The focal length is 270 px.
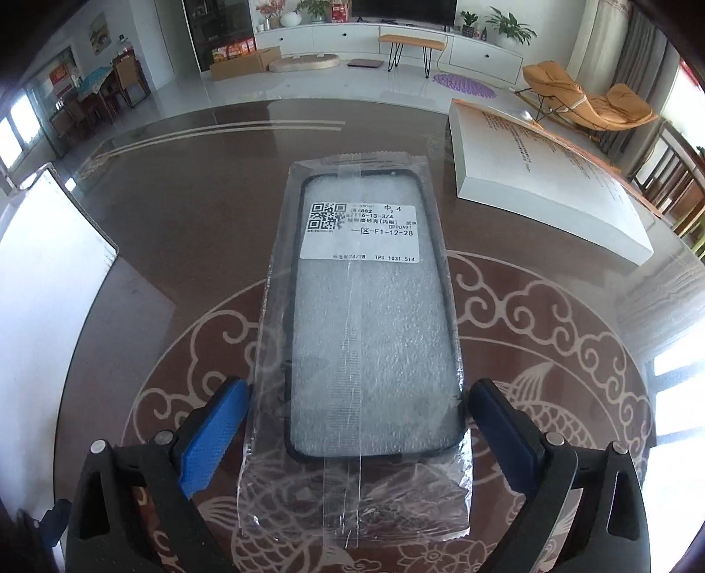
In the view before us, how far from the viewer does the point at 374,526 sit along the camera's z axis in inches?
3.40

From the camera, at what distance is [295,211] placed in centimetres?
15.2

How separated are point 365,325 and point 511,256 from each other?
0.10 m

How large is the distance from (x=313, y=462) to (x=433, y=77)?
92.88 inches

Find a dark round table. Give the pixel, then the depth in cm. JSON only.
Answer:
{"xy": [551, 309], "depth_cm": 12.9}

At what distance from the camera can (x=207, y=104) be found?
4.890 feet

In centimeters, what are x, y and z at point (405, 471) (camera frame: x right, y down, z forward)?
(1.9, 6.9, 9.4)

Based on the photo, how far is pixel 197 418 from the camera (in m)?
0.07

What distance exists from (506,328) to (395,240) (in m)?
0.07

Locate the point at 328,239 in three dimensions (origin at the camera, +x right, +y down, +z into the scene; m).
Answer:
(-0.014, -0.031, 0.132)

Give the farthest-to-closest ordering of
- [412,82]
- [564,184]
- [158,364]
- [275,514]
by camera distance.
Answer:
1. [412,82]
2. [564,184]
3. [158,364]
4. [275,514]

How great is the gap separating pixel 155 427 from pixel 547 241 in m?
0.27

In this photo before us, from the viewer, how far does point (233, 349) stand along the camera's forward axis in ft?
0.40

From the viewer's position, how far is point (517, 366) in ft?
0.38

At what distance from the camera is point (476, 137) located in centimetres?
16.4

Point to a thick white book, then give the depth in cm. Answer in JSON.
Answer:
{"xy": [551, 185], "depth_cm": 14.5}

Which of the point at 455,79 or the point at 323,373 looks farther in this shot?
the point at 455,79

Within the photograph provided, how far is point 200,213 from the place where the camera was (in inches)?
6.33

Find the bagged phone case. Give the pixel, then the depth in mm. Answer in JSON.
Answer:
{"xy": [366, 318], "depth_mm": 115}

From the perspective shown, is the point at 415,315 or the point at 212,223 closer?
the point at 415,315
